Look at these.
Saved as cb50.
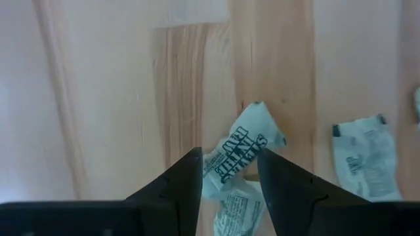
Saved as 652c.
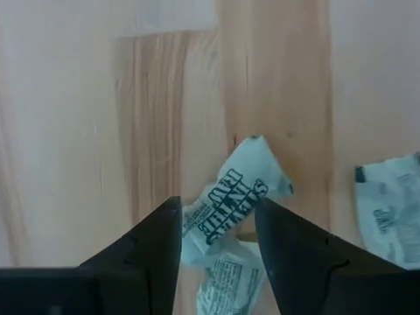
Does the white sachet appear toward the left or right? Right.
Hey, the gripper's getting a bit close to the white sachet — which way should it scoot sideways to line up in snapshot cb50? Right.
